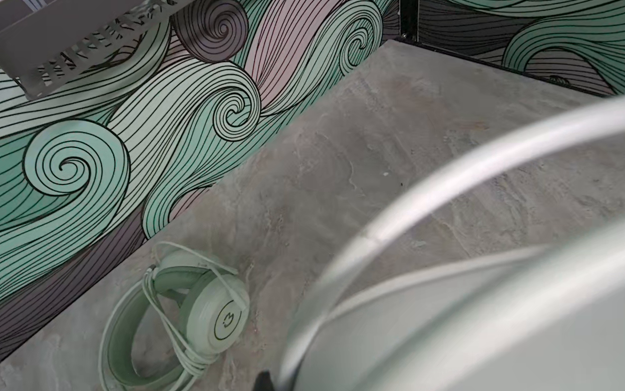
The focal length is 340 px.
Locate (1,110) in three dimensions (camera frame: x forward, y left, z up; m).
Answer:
(0.411, 0.418, 0.107)

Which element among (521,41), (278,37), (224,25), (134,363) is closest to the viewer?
(134,363)

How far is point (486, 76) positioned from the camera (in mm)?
687

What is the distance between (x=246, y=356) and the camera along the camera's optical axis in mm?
458

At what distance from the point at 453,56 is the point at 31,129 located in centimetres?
78.3

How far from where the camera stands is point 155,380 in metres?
0.420

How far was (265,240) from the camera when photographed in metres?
0.566

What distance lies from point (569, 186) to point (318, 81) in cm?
48.8

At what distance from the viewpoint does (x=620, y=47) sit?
2.004 feet

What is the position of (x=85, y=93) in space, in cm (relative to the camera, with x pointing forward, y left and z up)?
(47.1, 34.0, 14.2)

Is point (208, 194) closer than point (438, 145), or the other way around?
point (438, 145)

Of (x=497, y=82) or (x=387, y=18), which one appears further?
(x=387, y=18)

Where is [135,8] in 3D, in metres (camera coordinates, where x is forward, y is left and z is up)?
(0.333, 0.186, 0.182)

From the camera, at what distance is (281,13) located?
63.3cm

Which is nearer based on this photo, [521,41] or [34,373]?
[34,373]

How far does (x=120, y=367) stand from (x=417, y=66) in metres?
0.754

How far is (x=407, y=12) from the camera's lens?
0.835 metres

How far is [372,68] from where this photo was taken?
0.785 m

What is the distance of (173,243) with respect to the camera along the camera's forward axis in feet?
1.944

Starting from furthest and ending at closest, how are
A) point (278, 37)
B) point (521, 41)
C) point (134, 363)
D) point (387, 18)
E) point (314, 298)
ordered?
point (387, 18) > point (521, 41) > point (278, 37) > point (134, 363) > point (314, 298)

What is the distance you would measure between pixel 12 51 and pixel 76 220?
33.5cm

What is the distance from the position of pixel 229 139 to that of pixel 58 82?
37.3cm

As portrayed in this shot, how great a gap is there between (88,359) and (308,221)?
408 mm
